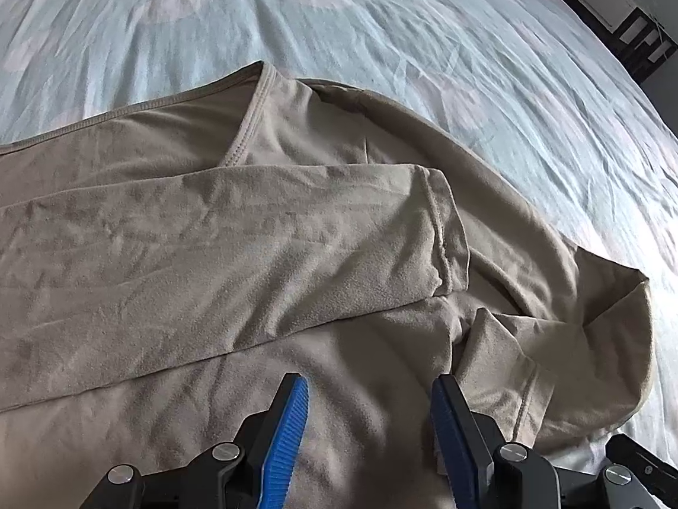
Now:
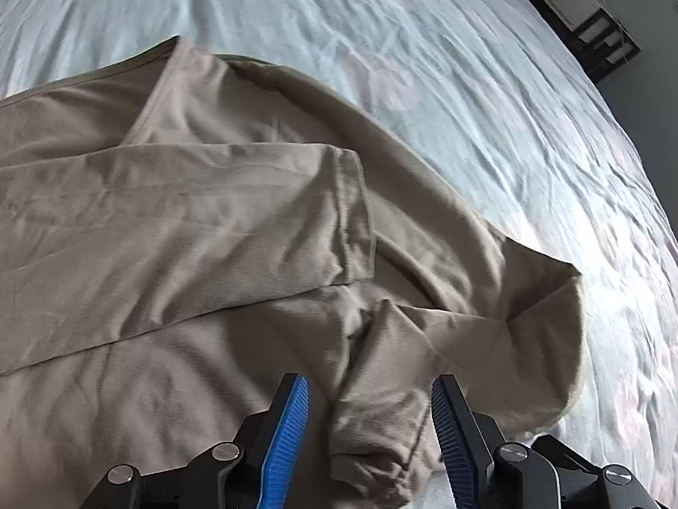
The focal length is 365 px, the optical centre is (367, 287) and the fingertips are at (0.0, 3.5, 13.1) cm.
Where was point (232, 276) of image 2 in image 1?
[344, 290]
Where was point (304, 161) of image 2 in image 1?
[397, 181]
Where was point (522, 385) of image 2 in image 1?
[600, 385]
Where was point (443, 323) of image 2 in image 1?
[530, 328]
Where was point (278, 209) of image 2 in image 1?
[379, 226]
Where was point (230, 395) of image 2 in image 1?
[342, 401]
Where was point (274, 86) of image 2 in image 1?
[358, 109]
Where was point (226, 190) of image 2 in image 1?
[329, 209]
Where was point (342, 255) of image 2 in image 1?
[443, 269]
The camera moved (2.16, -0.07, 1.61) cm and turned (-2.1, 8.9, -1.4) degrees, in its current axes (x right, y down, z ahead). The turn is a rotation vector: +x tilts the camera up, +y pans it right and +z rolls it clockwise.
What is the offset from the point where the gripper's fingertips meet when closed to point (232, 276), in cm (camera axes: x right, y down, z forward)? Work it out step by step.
In image 1: (344, 290)
Lens distortion: too large to triangulate
Depth ~ 14.9 cm
Right of the camera ~ -5.8 cm
Down from the camera ~ -0.5 cm
Offset = (right, down, depth) - fingertips = (-5.8, -0.5, 14.9) - (0.0, 3.5, 13.1) = (-5.8, -4.0, 1.8) cm
Between the fingers? no
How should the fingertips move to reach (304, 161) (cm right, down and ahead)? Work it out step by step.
In image 1: (397, 181)
Lens distortion: too large to triangulate
Depth ~ 18.8 cm
Right of the camera ~ -3.4 cm
Down from the camera ~ -6.9 cm
Offset = (right, down, depth) - fingertips = (-3.4, -6.9, 18.8) - (0.0, 3.5, 13.1) = (-3.4, -10.4, 5.7) cm
Between the fingers? no
